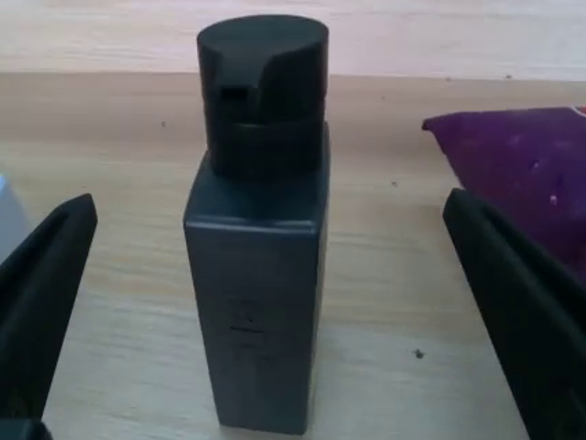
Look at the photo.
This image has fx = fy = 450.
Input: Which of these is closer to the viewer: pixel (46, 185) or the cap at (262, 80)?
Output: The cap at (262, 80)
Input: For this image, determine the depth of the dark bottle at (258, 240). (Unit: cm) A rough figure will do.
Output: 10 cm
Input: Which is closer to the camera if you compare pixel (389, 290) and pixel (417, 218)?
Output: Pixel (389, 290)
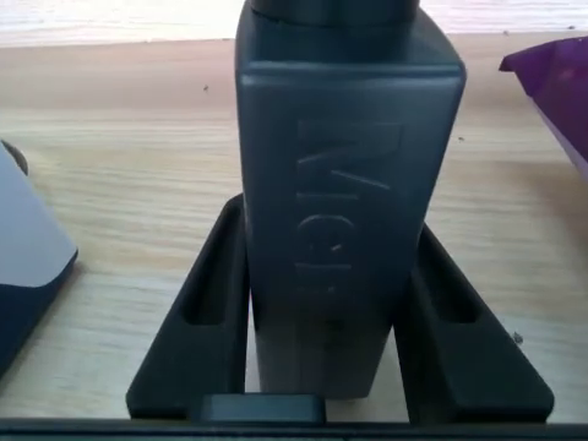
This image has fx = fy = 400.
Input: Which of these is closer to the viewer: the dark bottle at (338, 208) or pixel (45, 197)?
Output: The dark bottle at (338, 208)
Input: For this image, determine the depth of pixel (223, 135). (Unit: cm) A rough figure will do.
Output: 26 cm
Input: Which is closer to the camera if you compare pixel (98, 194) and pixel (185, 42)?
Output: Pixel (98, 194)
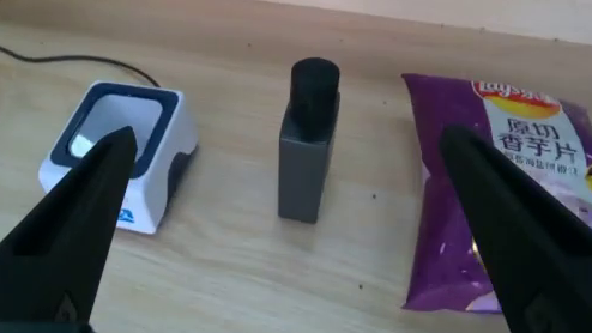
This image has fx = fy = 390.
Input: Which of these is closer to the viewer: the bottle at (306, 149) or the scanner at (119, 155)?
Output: The scanner
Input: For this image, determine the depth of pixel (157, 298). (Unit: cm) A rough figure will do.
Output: 29 cm
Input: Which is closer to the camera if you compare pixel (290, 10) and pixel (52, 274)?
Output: Pixel (52, 274)
